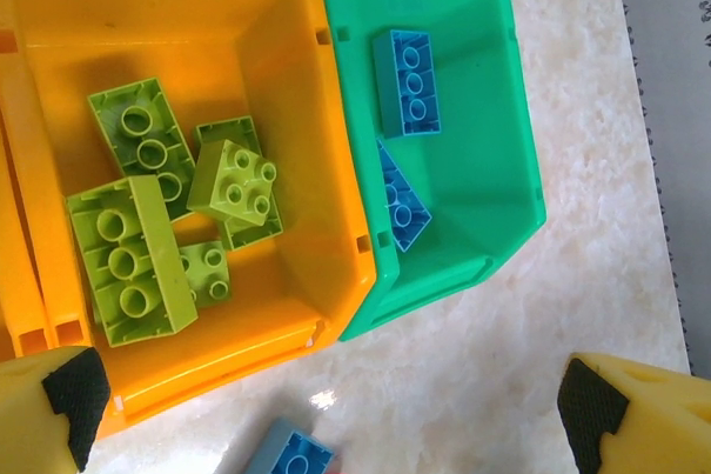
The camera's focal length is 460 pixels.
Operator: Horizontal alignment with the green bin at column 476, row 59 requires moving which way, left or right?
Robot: right
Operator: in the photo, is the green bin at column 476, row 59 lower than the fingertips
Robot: no
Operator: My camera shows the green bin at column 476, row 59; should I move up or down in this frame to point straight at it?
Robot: up
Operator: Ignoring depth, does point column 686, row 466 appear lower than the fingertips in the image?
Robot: yes
